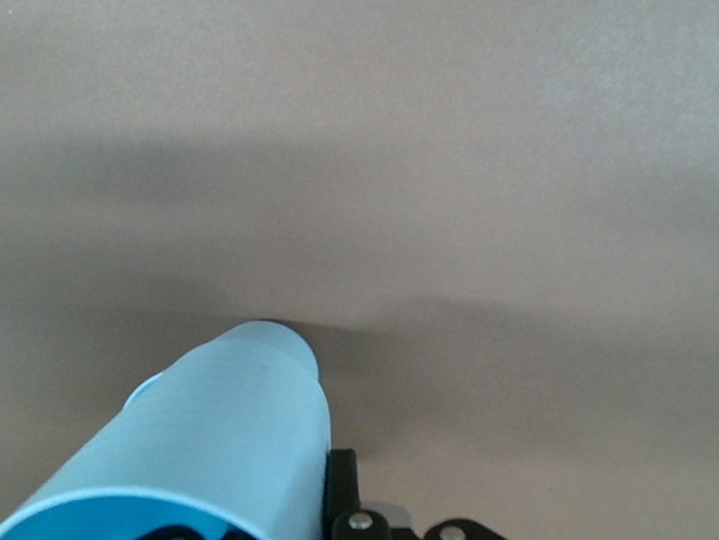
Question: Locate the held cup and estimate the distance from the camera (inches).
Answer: (198, 479), 4 inches

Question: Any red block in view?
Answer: No.

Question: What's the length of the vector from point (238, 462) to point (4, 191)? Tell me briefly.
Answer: The distance is about 10 inches.

